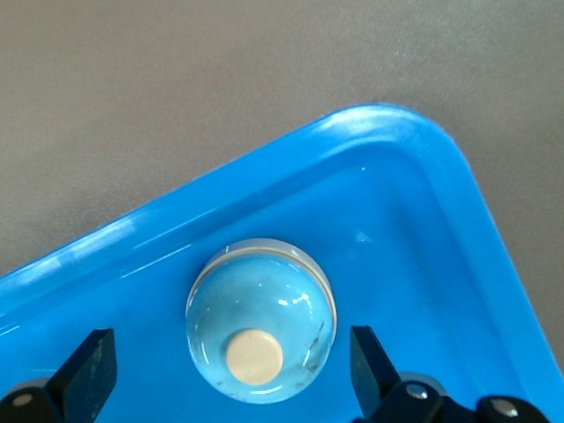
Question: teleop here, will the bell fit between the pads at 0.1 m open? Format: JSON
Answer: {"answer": true}

